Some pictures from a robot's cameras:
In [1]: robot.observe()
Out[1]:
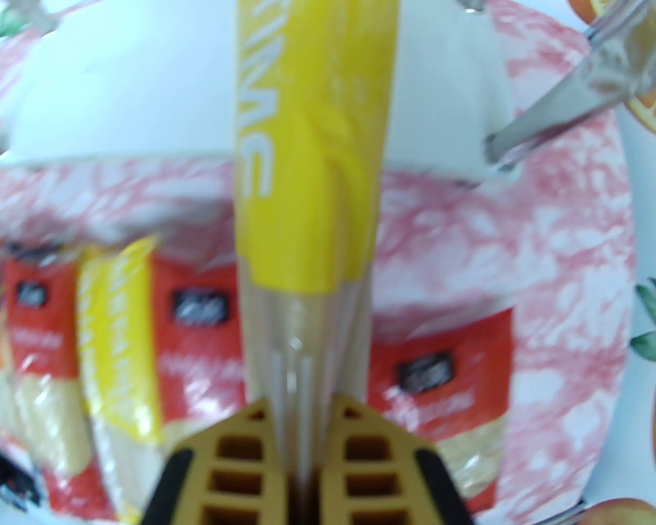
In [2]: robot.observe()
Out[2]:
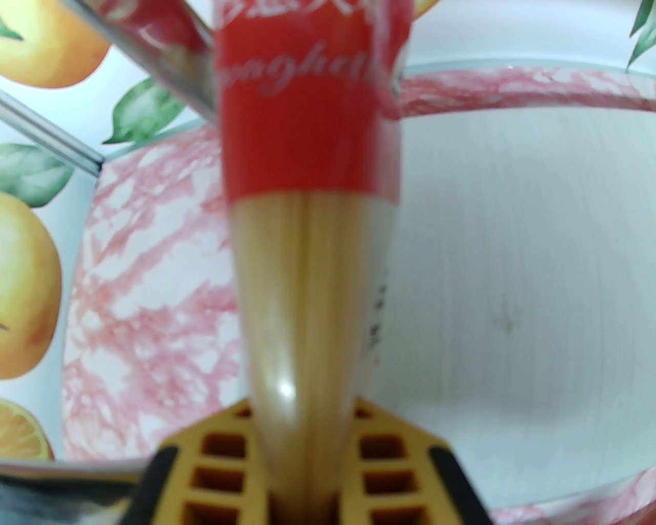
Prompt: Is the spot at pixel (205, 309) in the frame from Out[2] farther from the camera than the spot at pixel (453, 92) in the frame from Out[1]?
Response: yes

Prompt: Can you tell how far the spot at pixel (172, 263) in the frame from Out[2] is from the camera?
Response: 30.5 cm

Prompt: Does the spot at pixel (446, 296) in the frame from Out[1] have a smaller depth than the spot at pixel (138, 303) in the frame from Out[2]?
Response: yes

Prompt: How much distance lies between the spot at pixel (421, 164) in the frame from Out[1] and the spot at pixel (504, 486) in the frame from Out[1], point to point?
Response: 34.2 cm

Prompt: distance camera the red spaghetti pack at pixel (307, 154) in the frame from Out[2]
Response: 5.2 cm

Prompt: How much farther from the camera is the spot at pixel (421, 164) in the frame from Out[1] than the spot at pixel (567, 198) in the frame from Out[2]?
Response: 8.8 cm

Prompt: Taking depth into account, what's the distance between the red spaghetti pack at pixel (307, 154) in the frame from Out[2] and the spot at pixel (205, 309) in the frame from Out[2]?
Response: 24.5 cm

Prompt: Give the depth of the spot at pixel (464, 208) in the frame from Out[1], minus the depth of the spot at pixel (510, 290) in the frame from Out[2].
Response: 14.6 cm

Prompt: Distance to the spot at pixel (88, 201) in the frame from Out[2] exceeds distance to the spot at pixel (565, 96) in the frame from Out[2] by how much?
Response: 30.0 cm

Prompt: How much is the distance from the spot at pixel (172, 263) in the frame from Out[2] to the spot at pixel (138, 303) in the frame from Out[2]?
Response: 6.1 cm

